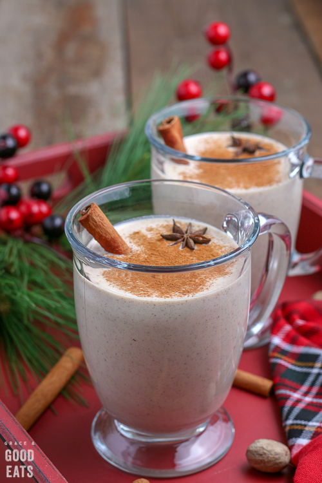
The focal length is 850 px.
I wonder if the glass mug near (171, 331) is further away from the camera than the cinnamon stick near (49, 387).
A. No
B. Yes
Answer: A
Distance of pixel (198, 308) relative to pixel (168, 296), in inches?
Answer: 0.6 in.
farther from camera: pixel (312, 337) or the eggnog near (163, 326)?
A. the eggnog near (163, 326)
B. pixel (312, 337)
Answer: B
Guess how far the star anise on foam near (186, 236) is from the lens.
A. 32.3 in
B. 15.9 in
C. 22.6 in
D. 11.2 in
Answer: B
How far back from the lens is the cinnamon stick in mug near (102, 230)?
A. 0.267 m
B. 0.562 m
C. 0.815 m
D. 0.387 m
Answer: D
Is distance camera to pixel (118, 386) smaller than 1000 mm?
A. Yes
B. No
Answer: A
